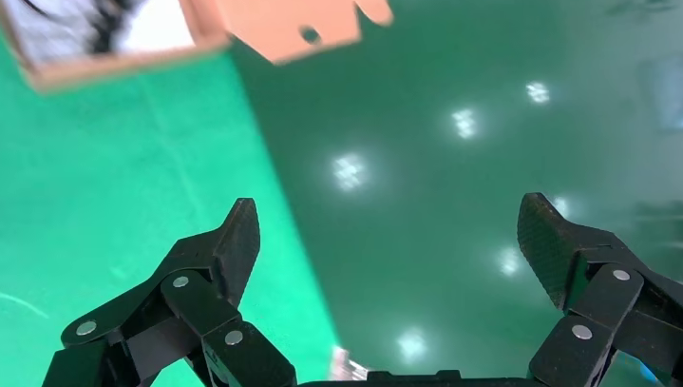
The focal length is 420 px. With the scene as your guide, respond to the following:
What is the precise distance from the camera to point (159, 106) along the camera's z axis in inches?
17.82

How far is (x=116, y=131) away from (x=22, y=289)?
0.535 feet

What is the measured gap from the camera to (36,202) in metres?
0.381

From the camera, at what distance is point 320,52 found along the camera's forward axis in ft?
1.932

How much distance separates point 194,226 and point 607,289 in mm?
433

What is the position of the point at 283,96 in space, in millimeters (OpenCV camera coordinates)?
(-75, -127, 546)

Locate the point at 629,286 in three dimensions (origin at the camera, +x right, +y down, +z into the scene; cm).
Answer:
(6.6, 2.1, 9.2)

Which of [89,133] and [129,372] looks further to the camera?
[89,133]

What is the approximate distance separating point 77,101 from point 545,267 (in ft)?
1.441

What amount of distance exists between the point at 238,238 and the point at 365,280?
489mm

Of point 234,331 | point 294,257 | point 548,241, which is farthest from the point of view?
point 294,257

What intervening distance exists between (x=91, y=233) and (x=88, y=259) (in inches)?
0.95

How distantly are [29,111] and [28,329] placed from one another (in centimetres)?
19.2

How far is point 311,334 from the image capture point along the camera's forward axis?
0.538m

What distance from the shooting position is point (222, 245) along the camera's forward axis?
118mm

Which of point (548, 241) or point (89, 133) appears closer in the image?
point (548, 241)

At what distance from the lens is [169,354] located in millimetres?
102

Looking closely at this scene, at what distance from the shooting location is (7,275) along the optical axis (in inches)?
14.39

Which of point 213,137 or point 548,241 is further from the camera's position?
point 213,137

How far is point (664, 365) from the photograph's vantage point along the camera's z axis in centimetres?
9.1

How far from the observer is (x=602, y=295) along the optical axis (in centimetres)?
8.9

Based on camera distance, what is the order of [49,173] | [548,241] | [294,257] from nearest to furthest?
1. [548,241]
2. [49,173]
3. [294,257]

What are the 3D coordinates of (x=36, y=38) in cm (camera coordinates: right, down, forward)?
(-28.0, -14.3, 39.0)
